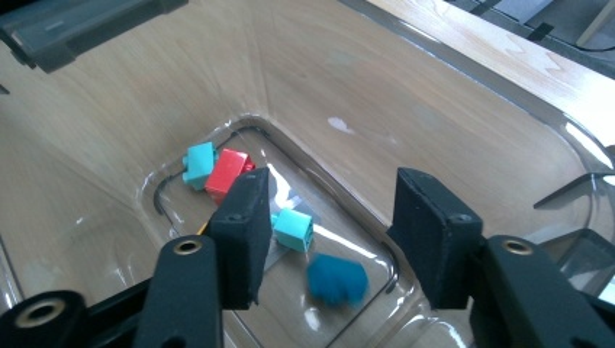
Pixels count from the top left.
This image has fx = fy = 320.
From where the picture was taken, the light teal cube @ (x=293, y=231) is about 18.2cm away.
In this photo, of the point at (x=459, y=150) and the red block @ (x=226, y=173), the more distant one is the point at (x=459, y=150).
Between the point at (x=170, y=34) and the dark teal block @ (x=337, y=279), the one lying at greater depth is the point at (x=170, y=34).
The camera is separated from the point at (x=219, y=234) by 7.1cm.
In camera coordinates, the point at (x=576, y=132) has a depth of 25.2cm.
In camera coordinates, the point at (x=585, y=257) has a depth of 20.0cm.
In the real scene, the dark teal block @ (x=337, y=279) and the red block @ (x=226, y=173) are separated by 9.8cm, point to point.
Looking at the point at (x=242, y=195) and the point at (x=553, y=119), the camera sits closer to the point at (x=242, y=195).
